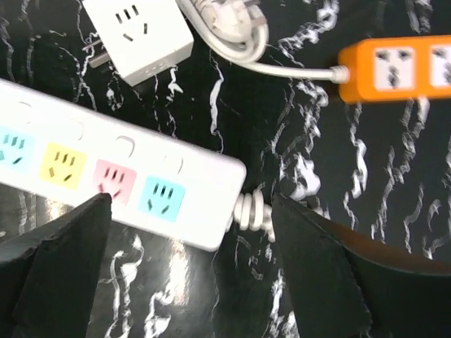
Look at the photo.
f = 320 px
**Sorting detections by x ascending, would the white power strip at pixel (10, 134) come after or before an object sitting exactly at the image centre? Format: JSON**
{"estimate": "before"}

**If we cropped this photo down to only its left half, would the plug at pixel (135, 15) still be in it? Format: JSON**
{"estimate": "yes"}

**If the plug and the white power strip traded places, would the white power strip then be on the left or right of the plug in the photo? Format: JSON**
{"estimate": "right"}

